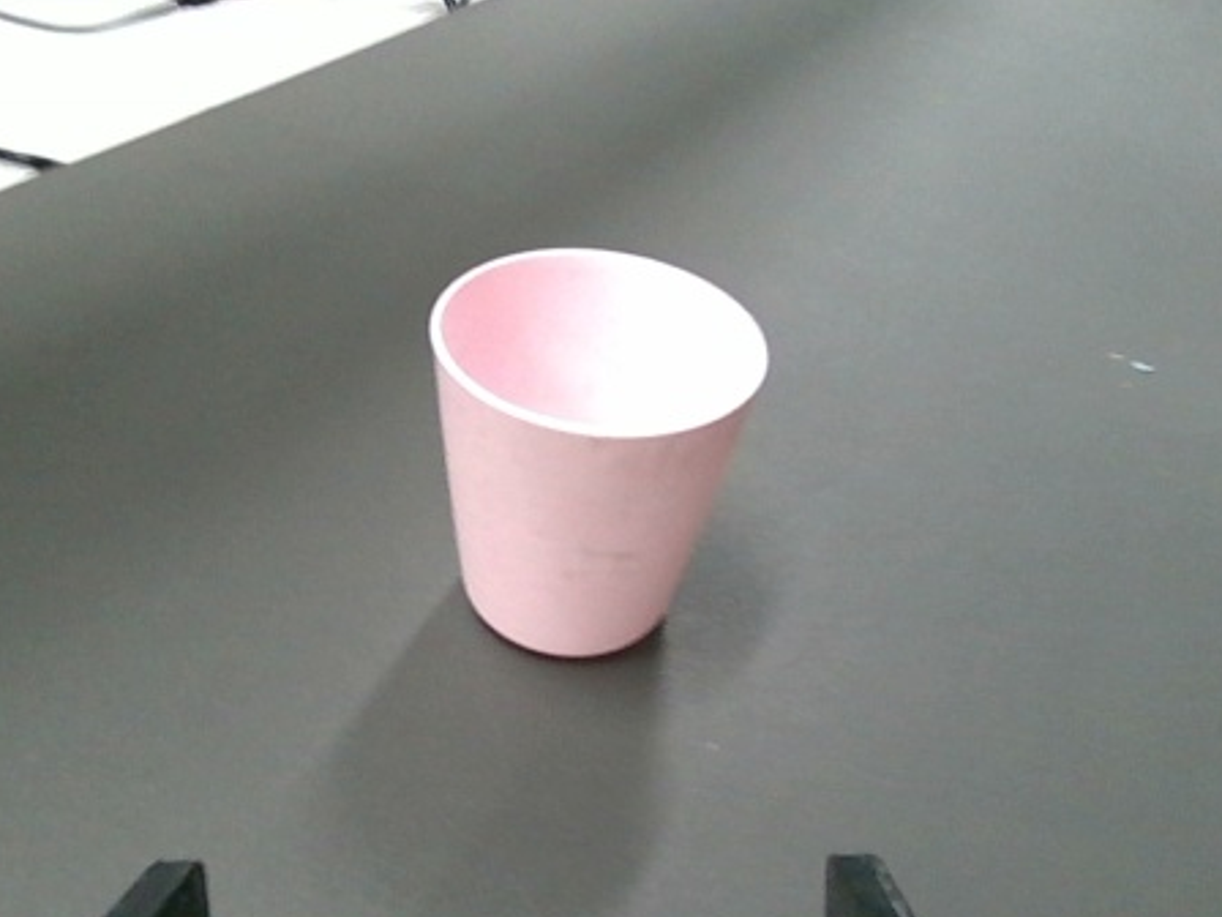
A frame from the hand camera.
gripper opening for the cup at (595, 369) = 6.6 centimeters
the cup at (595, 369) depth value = 27.6 centimeters
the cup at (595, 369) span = 10.0 centimeters
